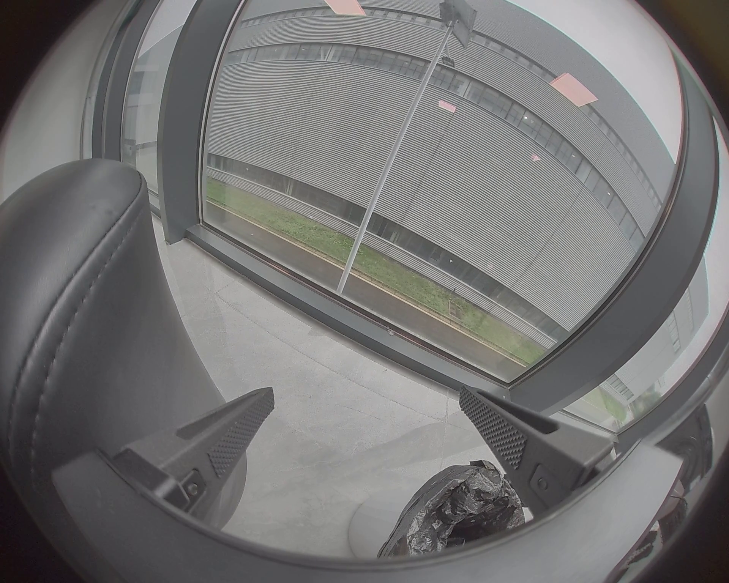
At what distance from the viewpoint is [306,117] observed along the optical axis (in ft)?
1.250

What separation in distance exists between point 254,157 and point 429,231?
1.809 ft

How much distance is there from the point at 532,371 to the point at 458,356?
0.282 metres

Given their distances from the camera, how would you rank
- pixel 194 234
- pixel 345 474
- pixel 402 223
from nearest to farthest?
pixel 345 474 → pixel 402 223 → pixel 194 234

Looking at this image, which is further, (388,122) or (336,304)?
(336,304)

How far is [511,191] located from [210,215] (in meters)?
0.999

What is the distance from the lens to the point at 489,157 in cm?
32.3

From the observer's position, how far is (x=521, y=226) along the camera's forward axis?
368 millimetres

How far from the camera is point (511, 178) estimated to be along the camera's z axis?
1.076 ft

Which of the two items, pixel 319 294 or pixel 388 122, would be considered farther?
pixel 319 294

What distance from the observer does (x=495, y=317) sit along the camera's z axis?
1.655 feet

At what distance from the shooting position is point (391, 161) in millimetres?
389

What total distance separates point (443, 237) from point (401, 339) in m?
0.331

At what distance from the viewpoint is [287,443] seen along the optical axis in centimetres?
33.0

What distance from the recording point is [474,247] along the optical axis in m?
0.434

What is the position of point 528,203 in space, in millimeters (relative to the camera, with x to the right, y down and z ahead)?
(367, -199, 339)

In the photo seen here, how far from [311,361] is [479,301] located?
0.485 m

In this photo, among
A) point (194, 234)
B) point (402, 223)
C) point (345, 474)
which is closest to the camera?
point (345, 474)

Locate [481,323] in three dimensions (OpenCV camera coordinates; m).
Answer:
(0.345, 0.091, 0.528)

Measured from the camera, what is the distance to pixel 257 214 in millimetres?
574

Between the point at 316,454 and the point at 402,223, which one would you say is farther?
the point at 402,223

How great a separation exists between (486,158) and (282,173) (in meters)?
0.516

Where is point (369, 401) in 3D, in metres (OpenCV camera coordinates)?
(0.012, 0.280, 0.468)
